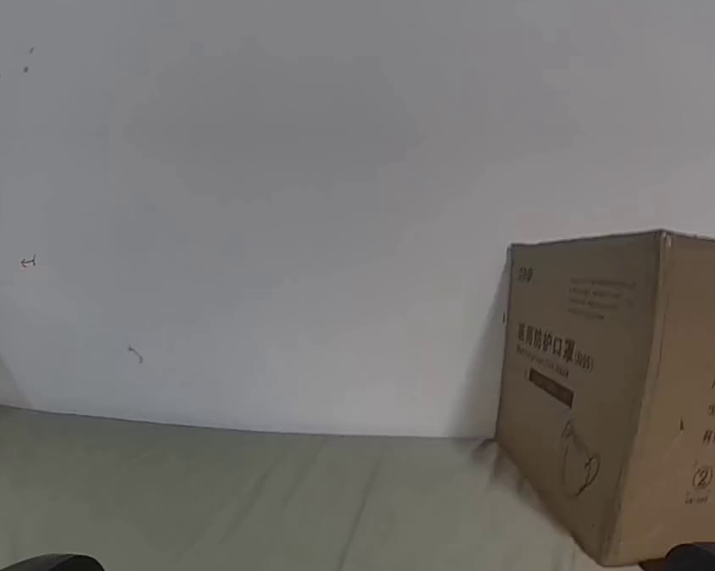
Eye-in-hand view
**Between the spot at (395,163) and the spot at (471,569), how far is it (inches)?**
approx. 35.4 in

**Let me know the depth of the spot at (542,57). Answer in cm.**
approx. 114.8 cm

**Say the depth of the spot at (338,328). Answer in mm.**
approx. 1161 mm

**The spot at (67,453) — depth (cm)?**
approx. 85.3 cm

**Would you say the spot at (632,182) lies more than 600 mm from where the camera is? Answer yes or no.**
yes

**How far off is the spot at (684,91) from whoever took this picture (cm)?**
approx. 116.2 cm

